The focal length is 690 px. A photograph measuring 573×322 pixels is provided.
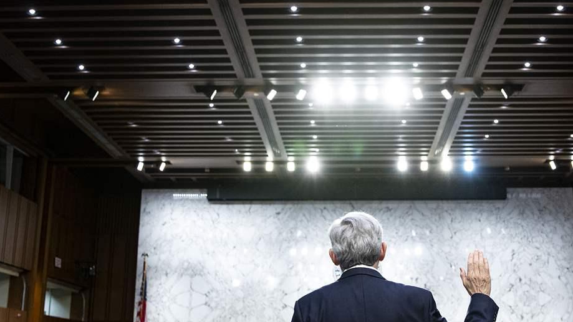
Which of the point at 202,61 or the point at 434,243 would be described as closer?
the point at 202,61

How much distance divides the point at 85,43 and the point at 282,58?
8.68 feet

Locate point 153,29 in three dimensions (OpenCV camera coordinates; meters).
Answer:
(-1.68, -1.68, 9.21)

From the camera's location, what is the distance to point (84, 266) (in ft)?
53.5

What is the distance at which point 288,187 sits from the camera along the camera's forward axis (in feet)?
54.3

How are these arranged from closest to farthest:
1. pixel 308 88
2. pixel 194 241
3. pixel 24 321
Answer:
pixel 308 88 → pixel 24 321 → pixel 194 241

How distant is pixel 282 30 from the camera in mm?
9132

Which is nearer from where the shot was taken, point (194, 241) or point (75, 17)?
point (75, 17)

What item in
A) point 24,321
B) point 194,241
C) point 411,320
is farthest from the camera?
point 194,241

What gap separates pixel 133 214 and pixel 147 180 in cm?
103

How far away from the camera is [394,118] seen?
1198 centimetres

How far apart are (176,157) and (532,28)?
8.48m

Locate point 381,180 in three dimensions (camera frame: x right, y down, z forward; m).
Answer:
(2.28, 0.46, 16.50)

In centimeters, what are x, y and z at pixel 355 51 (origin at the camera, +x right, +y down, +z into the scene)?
(97, -152, 966)

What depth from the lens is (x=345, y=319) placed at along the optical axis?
6.15 feet

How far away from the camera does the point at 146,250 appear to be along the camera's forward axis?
1672 centimetres

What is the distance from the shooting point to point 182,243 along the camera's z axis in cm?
1664

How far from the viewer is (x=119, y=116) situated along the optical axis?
492 inches

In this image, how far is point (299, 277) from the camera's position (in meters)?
16.0

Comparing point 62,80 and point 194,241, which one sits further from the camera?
point 194,241

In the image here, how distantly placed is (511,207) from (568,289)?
2285mm

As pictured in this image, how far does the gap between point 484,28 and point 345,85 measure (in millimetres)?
2500

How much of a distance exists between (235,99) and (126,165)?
5.00 metres
